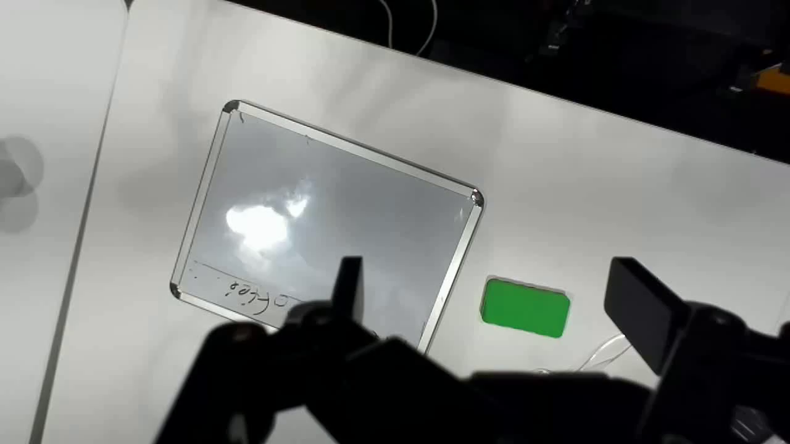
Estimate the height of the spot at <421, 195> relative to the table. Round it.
0 cm

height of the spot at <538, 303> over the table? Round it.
2 cm

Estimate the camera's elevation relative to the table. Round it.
58 cm

